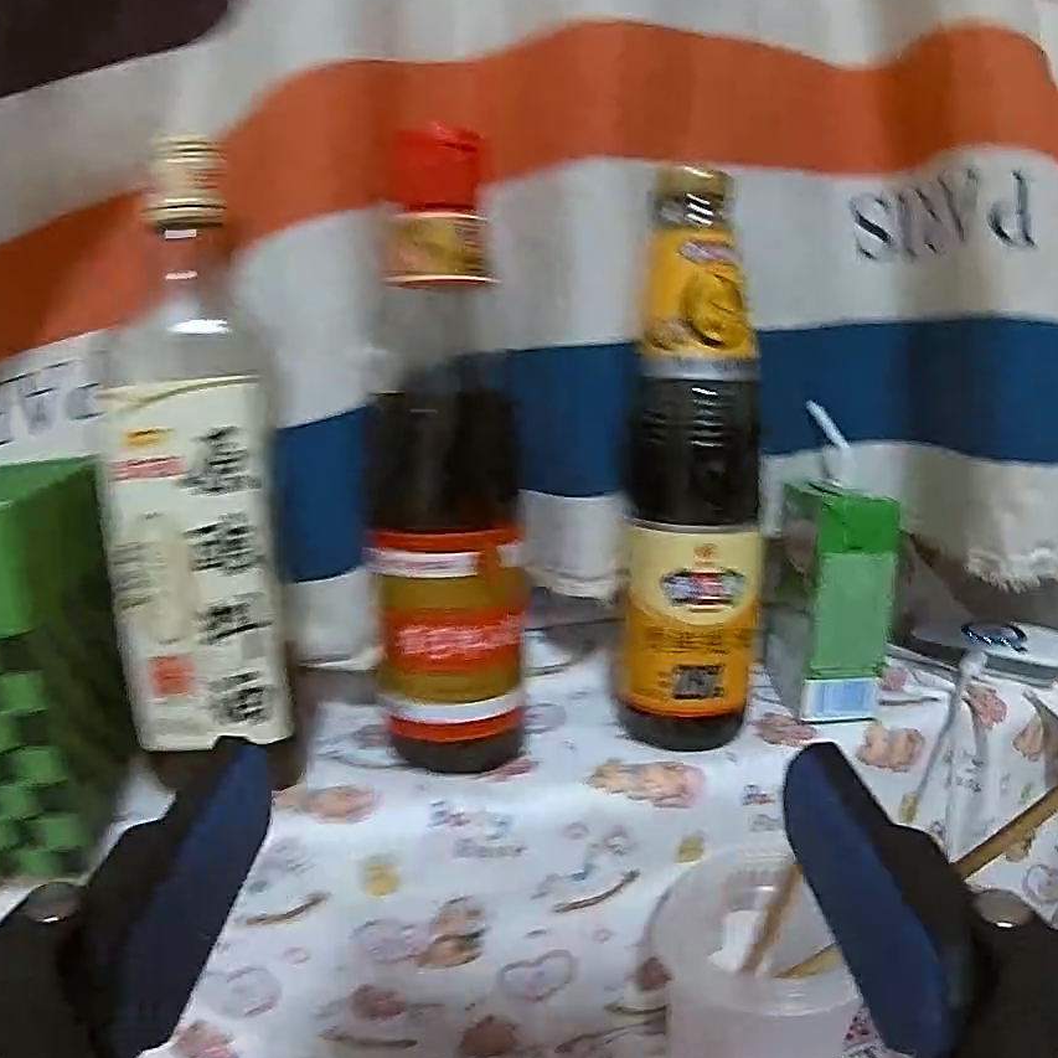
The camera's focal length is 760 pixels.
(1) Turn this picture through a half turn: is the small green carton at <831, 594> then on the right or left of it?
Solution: left
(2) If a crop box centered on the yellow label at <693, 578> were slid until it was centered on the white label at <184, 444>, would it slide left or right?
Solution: left
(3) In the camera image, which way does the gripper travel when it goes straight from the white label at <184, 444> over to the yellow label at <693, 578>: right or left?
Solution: right
